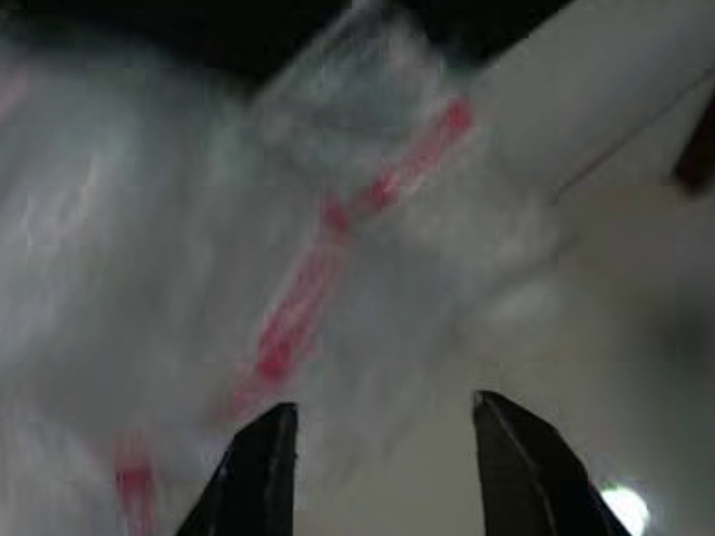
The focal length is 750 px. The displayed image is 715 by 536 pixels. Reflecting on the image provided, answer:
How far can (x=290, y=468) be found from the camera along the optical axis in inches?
3.78

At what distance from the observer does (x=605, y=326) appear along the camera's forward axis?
2.790ft

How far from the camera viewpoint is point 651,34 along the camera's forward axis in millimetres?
897

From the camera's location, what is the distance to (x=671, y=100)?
94.6 cm

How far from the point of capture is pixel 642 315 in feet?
2.80

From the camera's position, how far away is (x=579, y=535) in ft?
0.26

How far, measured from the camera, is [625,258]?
0.88 m

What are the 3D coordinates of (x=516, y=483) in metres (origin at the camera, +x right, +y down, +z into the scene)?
(0.019, 0.026, 0.091)

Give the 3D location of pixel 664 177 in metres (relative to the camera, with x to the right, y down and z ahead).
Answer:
(0.355, -0.103, 0.917)

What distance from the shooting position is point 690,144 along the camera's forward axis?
3.037 ft

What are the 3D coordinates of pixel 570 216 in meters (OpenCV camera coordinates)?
(0.246, -0.059, 0.909)

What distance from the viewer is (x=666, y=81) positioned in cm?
93.7
